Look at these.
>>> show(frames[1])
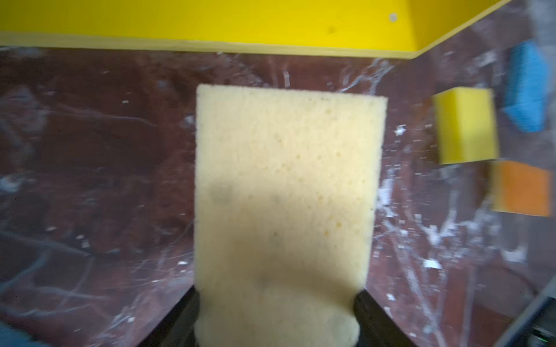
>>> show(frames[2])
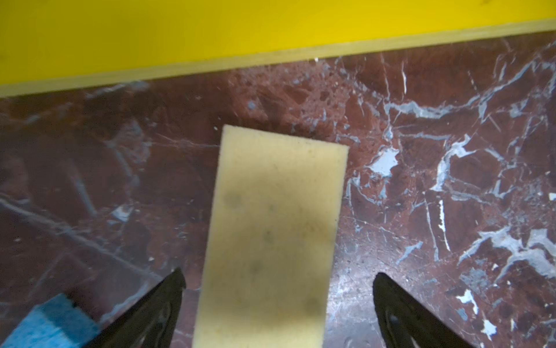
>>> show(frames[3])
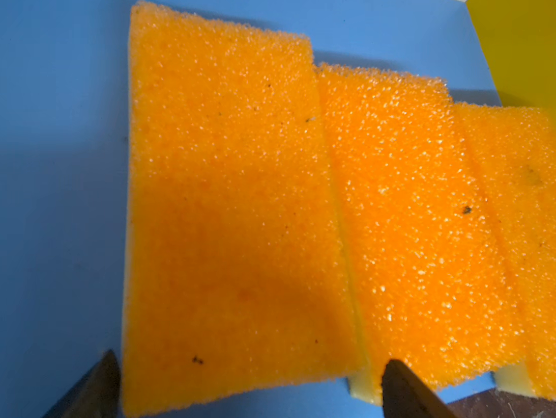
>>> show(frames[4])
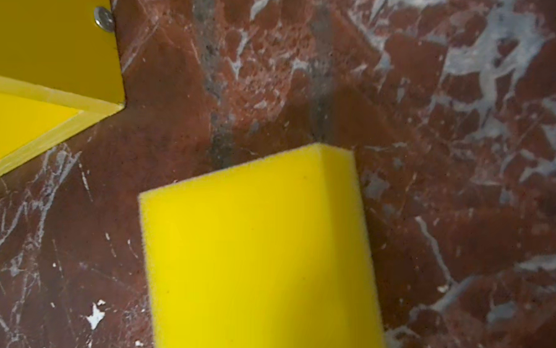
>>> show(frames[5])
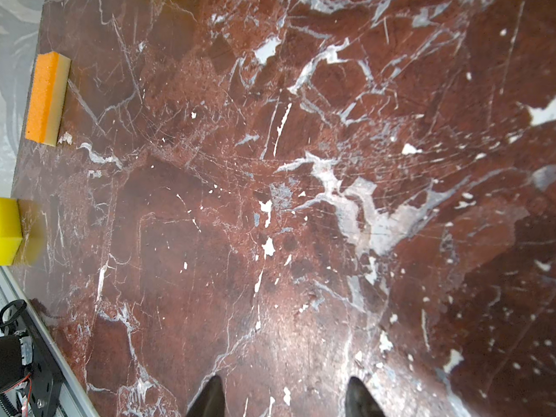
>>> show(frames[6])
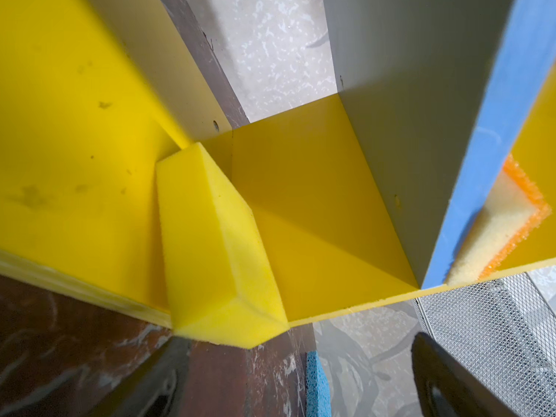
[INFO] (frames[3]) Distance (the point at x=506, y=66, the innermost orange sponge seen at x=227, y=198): 196 millimeters
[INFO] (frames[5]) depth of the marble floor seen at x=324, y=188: 164 millimeters
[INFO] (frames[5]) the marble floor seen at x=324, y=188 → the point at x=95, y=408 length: 316 millimeters
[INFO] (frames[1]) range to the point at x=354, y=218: 72 millimeters
